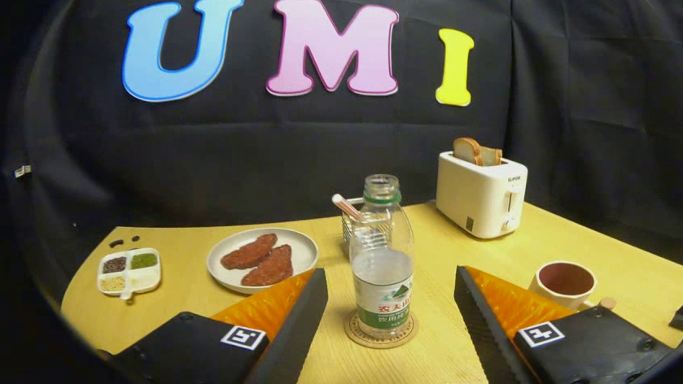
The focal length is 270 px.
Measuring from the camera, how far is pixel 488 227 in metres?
0.465

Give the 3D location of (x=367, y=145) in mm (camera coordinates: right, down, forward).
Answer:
(67, -142, 694)

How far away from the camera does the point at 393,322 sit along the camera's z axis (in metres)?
0.255

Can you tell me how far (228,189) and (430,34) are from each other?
781 mm

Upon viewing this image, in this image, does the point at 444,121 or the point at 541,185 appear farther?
the point at 541,185

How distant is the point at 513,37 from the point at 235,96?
113.4 cm

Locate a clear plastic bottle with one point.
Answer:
(382, 259)

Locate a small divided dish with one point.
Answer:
(129, 270)

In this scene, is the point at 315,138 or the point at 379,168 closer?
the point at 315,138

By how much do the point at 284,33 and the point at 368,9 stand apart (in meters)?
0.255

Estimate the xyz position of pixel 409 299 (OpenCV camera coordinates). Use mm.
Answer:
(64, 131, 252)

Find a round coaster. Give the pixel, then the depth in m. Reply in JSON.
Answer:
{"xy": [380, 343], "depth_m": 0.265}

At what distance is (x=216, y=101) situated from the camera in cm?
52.9

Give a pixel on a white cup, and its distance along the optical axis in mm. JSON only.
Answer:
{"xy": [564, 282], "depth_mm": 221}

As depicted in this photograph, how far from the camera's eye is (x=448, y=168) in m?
0.558

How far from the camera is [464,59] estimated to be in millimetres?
742

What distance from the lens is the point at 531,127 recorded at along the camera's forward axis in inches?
34.20

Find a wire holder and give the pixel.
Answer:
(354, 229)

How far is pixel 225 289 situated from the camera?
0.376 metres

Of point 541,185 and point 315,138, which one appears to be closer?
point 315,138

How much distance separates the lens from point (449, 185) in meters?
0.564

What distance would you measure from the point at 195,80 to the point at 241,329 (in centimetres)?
61.1
